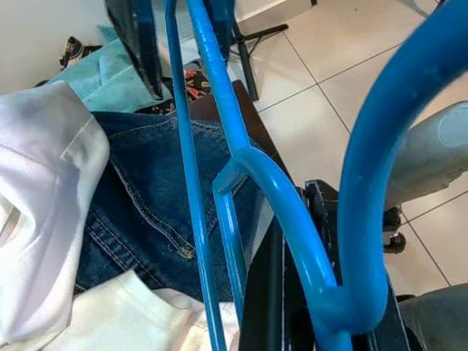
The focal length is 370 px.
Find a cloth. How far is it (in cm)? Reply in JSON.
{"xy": [47, 142], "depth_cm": 24.0}
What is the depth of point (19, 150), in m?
0.227
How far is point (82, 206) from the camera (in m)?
0.238
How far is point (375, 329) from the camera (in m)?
0.063
